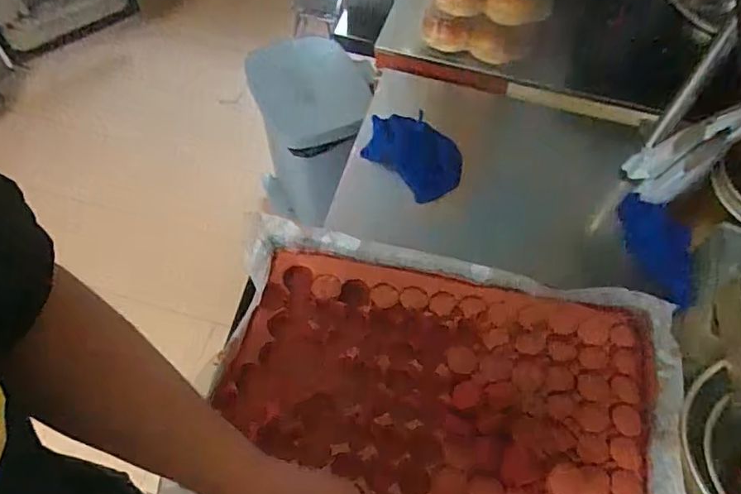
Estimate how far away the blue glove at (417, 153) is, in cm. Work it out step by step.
Endpoints: (371, 117), (456, 188)
Real size ≈ 20.0 cm
Size in the image = √((456 - 371)² + (188 - 117)²) = 111 px
Focal length ≈ 530 px
Distance from the camera = focal length · real size / size in the image = 530 · 20.0 / 111 = 95.5 cm
